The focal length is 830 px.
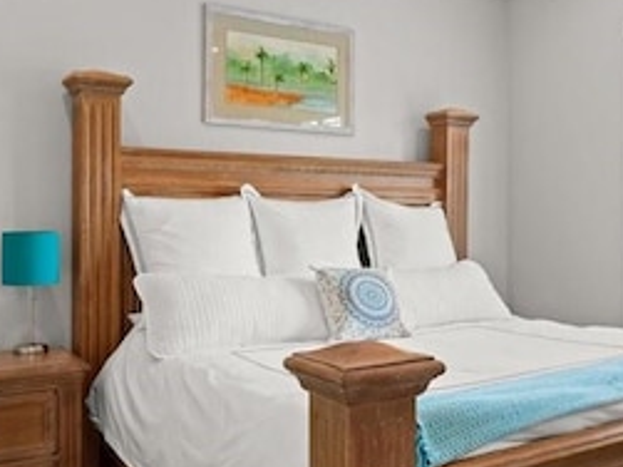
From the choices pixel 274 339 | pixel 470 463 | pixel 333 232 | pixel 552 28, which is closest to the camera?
pixel 470 463

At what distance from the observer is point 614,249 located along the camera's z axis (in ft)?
14.4

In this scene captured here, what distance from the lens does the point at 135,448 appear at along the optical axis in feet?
10.4

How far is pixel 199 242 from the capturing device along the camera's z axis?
368 centimetres

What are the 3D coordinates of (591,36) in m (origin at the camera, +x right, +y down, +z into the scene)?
(1.58, -1.11, 4.50)

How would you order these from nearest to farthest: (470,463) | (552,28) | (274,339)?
(470,463)
(274,339)
(552,28)

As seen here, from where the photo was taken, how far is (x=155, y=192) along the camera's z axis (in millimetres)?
3900

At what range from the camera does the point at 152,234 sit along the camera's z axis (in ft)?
12.1

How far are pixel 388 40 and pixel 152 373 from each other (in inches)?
96.3

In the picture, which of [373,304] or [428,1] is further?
[428,1]

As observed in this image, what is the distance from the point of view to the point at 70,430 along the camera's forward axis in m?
3.30

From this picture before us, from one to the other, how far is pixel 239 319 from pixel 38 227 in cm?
106

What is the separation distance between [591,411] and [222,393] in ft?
3.56

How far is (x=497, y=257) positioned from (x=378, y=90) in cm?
130

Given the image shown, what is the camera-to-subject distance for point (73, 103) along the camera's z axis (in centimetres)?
376

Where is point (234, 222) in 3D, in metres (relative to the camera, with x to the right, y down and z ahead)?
(-0.34, -0.06, 3.82)

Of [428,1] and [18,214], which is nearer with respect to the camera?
[18,214]

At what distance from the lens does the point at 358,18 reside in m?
4.59

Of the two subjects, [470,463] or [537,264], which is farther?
[537,264]

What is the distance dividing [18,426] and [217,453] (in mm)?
1081

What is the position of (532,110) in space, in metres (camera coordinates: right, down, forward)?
(1.35, -0.75, 4.93)

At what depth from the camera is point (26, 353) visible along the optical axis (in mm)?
3499

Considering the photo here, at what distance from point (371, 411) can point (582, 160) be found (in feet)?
10.6
